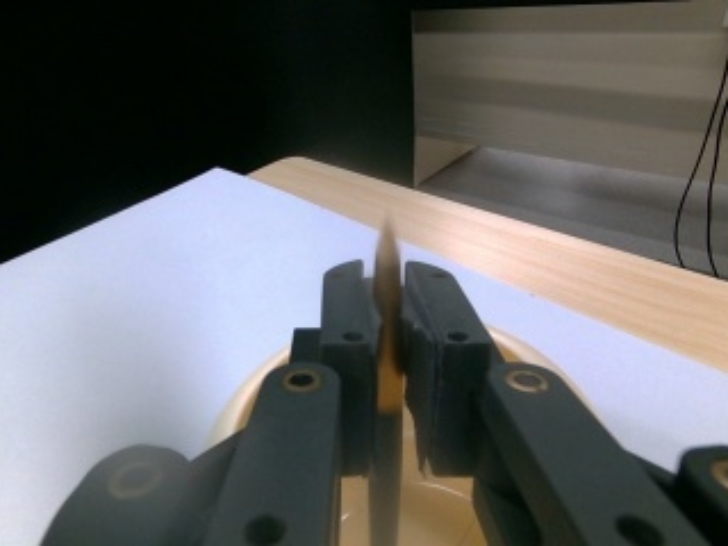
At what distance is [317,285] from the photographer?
1.104ft

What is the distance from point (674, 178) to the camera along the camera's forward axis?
1273 millimetres

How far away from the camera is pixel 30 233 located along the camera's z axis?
73.8 cm

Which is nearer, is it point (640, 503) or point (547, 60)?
point (640, 503)

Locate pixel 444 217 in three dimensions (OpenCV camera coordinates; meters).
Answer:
(0.069, -0.048, 0.433)

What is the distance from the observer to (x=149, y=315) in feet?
1.098

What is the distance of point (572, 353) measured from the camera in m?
0.258

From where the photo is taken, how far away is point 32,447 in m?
0.250

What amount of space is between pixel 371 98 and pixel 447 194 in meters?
0.741

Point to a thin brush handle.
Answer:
[387, 299]

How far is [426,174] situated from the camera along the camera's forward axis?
194.2cm

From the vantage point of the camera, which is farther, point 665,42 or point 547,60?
point 547,60

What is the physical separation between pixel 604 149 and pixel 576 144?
2.84 inches

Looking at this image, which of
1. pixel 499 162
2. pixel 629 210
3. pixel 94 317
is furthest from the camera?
pixel 499 162

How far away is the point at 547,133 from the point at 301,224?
1188mm

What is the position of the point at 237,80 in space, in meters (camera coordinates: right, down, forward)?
(-0.232, -0.351, 0.889)

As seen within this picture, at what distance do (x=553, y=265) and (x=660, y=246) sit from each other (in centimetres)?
124.8

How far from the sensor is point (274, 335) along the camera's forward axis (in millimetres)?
301
